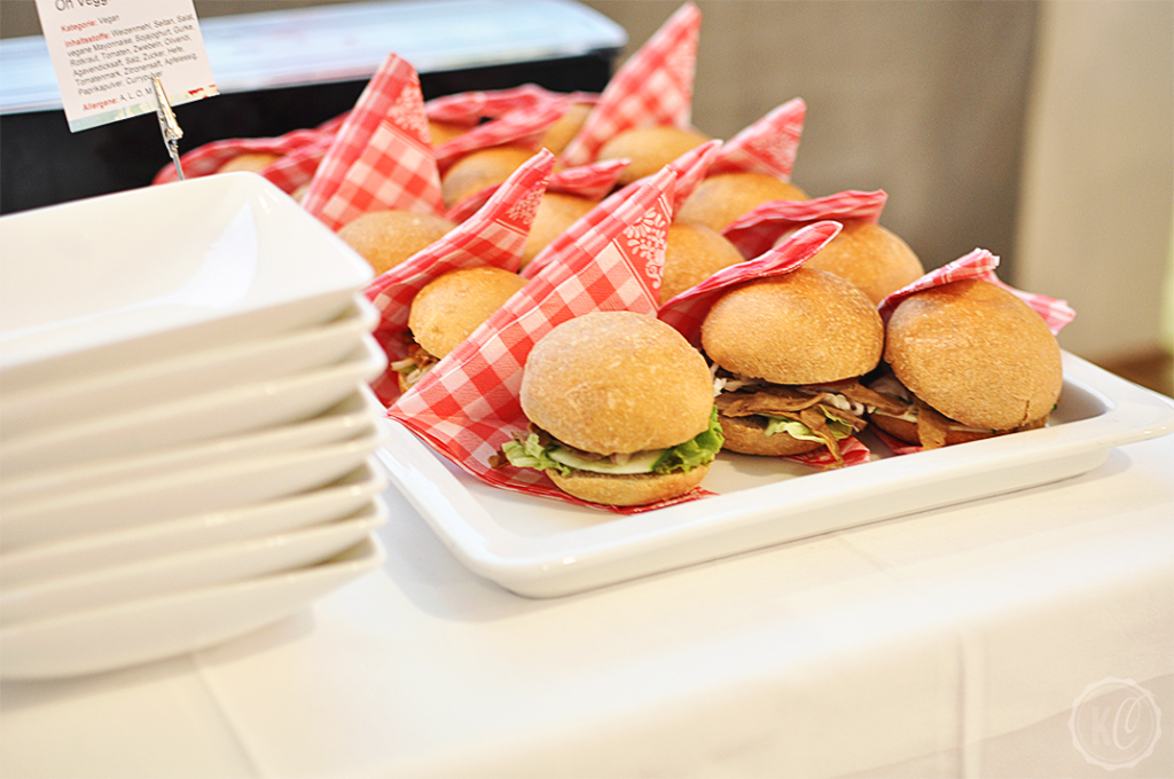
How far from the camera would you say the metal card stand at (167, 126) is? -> It's roughly 576 millimeters from the lens.
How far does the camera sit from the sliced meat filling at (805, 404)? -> That's 546 millimeters.
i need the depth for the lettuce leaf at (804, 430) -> Its depth is about 544 millimeters.
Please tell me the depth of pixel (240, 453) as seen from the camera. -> Around 406 millimeters.
